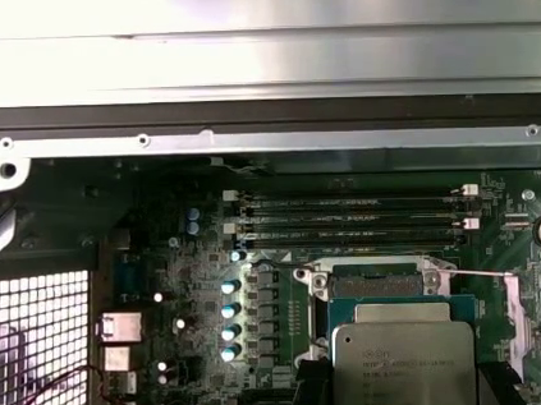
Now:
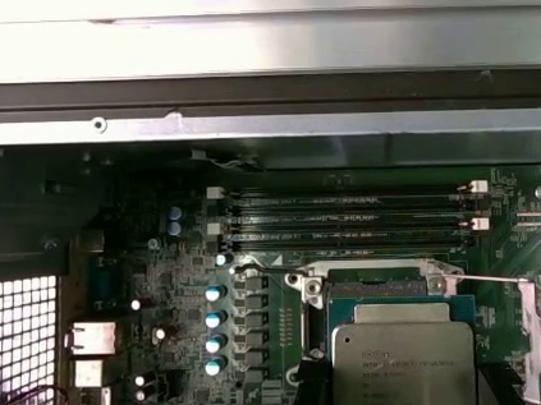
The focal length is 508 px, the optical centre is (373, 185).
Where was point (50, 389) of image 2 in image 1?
[84, 371]
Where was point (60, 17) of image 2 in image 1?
[85, 33]
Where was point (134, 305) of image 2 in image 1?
[157, 298]
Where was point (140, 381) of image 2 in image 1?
[162, 366]
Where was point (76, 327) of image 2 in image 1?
[105, 317]
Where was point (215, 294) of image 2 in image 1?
[230, 287]
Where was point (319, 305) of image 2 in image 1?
[324, 298]
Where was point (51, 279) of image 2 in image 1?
[84, 273]
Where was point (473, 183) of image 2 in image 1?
[465, 186]
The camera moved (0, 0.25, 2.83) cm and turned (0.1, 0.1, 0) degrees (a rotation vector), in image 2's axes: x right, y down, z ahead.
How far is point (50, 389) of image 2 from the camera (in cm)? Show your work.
In image 1: (84, 371)
Lens distortion: small
With the camera's turn undone = (84, 371) rotated by (-0.1, -0.1, 0) degrees = (83, 372)
Parallax in x = 83 − 50 = 33 px
Pixels from centre = 83 − 373 = -290 px
Depth = (focal length × move right − pixels from centre × move ahead) / parallax = (508 × 0 − (-290) × 2.83) / 33 = (0 − (-820.7)) / 33 = 820.7 / 33 = 24.9 cm
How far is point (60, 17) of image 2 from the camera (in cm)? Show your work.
In image 1: (85, 33)
Lens distortion: small
With the camera's turn undone = (85, 33) rotated by (-0.1, -0.1, 0) degrees = (84, 34)
Parallax in x = 84 − 60 = 24 px
Pixels from centre = 84 − 373 = -289 px
Depth = (focal length × move right − pixels from centre × move ahead) / parallax = (508 × 0 − (-289) × 2.83) / 24 = (0 − (-817.87)) / 24 = 817.87 / 24 = 34.1 cm
